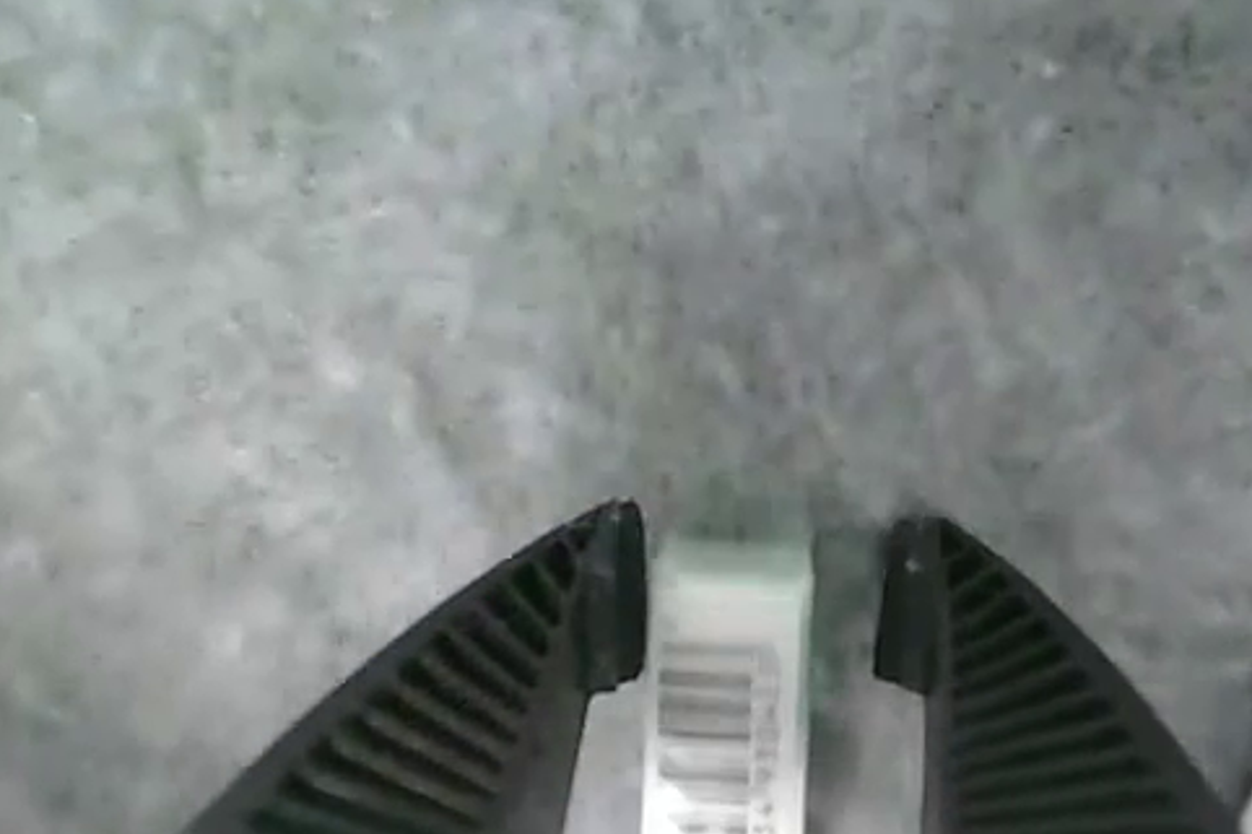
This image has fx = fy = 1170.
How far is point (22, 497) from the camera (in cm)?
12.9
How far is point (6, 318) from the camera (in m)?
0.128
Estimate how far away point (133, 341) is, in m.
0.127
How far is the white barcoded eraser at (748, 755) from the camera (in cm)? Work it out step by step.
True span ≈ 1.6 cm
Endpoints: (645, 752), (806, 757)
Apparent span = √((806 − 645)² + (757 − 752)²) = 161 px
Distance = focal length × true span ÷ apparent span = 1170 × 1.6 ÷ 161 = 11.6 cm
